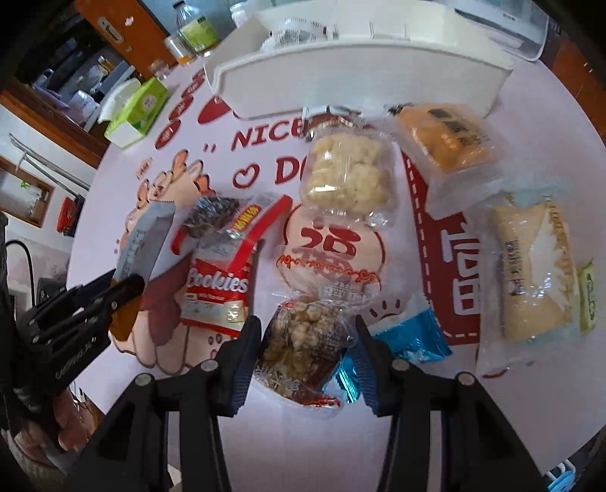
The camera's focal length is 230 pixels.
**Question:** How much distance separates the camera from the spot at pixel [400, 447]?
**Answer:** The spot at pixel [400, 447] sits about 0.040 m away.

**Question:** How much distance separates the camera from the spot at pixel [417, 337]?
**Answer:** The spot at pixel [417, 337] sits about 0.122 m away.

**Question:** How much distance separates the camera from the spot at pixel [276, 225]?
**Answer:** The spot at pixel [276, 225] sits about 0.190 m away.

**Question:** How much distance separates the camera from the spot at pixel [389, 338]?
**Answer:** The spot at pixel [389, 338] sits about 0.126 m away.

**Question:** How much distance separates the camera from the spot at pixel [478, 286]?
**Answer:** The spot at pixel [478, 286] sits about 0.136 m away.

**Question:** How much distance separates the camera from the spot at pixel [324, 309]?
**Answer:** The spot at pixel [324, 309] sits about 0.110 m away.

